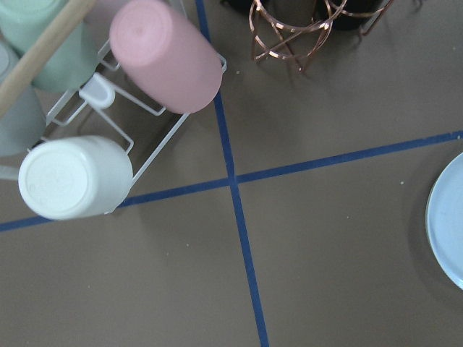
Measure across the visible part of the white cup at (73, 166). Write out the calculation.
Physical span ≈ 6.3 cm
Opposite edges: (70, 138), (81, 217)
Span in pixels = √((81 − 70)² + (217 − 138)²) = 80 px
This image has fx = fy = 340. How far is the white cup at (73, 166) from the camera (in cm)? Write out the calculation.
Depth = focal length × physical span / span in pixels = 340 × 6.3 / 80 = 26.8 cm
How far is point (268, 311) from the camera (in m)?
0.398
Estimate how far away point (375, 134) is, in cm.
41.5
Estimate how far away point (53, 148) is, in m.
0.260
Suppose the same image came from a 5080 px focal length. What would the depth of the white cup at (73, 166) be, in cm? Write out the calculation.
Depth = focal length × physical span / span in pixels = 5080 × 6.3 / 80 = 400.1 cm
